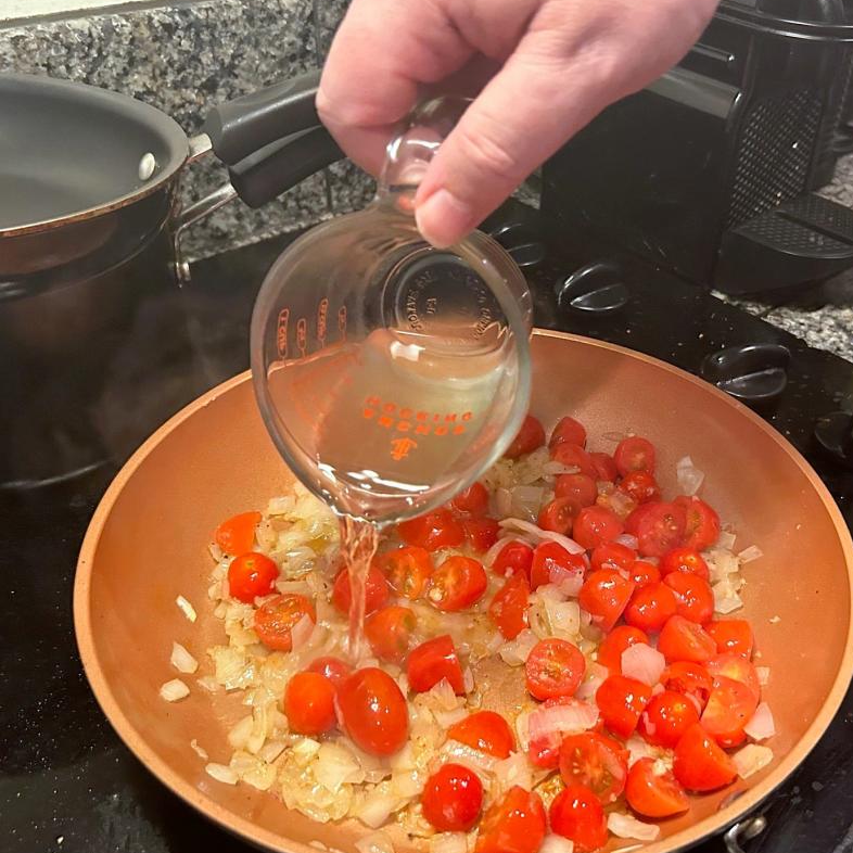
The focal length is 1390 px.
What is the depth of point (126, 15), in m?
0.569
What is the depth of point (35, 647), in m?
0.458
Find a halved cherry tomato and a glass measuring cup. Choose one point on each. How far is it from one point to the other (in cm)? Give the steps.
Halved cherry tomato: at (373, 712), depth ~ 43.0 cm
Glass measuring cup: at (393, 348), depth ~ 46.0 cm
Difference across the image ~ 11.5 cm
Depth difference = 46.0 - 43.0 = 3.0 cm
Distance = sqrt(difference across the image**2 + depth difference**2) = sqrt(11.5**2 + 3.0**2) = 11.9 cm
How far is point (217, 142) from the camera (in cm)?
50.8
